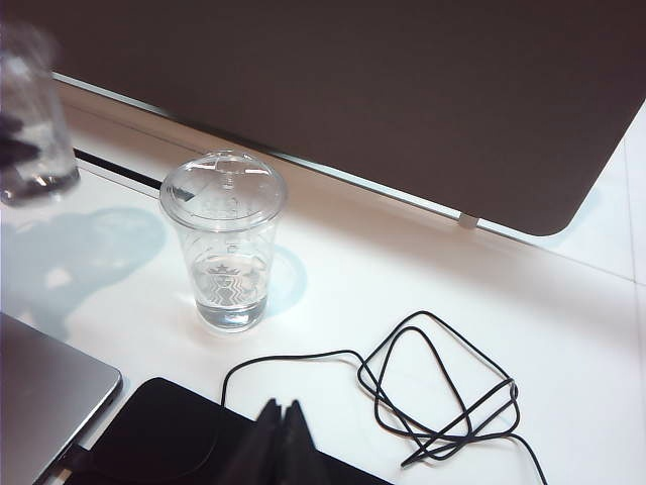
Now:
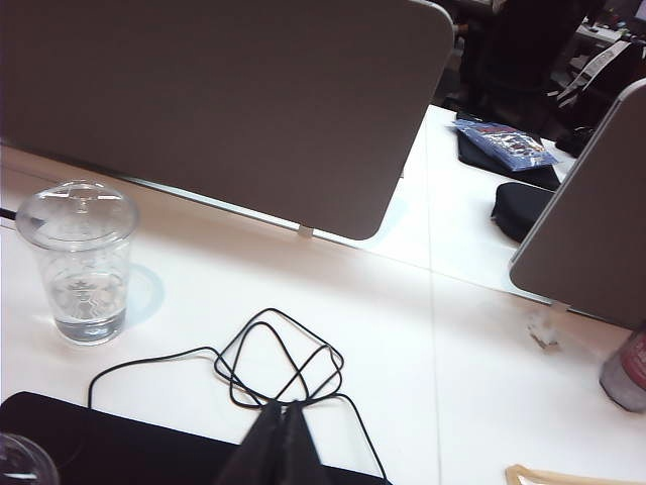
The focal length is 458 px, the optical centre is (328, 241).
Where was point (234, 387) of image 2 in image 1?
[380, 404]
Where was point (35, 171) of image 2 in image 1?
[190, 144]
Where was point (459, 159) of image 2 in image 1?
out of view
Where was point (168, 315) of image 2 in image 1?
[309, 307]
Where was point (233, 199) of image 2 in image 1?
[389, 182]
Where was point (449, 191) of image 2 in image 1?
out of view
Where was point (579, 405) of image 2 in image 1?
out of view
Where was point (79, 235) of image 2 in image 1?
[223, 214]
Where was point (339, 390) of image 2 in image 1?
[514, 431]
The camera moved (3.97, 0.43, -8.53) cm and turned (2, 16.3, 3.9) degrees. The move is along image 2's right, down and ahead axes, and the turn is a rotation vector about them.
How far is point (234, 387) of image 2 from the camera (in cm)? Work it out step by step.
Same point in image 1: (380, 404)
Lens distortion: small
Corrected for the turn = (380, 404) rotated by (-2, -16.3, -3.9) degrees = (260, 424)
Shift in y = 424 - 387 = 37 px
Pixels from centre = 424 - 241 = 183 px
Depth = (focal length * move down - pixels from centre * move ahead) / shift = (458 * 0.43 - 183 * (-8.53)) / 37 = (196.94 - (-1560.99)) / 37 = 1757.93 / 37 = 47.5 cm
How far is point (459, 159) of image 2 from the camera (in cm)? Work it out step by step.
Same point in image 1: out of view, so can't triangulate
Depth by eye: about 104.1 cm
